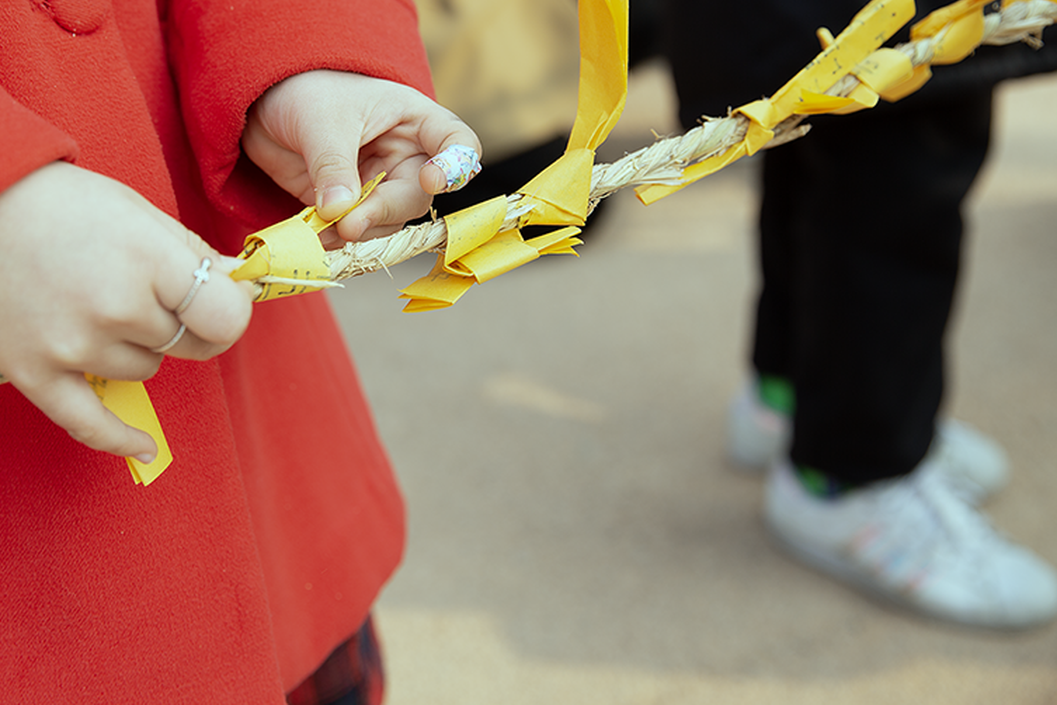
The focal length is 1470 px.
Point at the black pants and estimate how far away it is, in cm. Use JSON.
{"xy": [868, 277], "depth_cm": 113.1}
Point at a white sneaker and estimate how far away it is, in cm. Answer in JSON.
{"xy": [915, 549], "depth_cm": 118.5}
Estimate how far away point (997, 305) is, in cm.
161.7
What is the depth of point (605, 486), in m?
1.381
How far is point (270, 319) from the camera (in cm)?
71.8
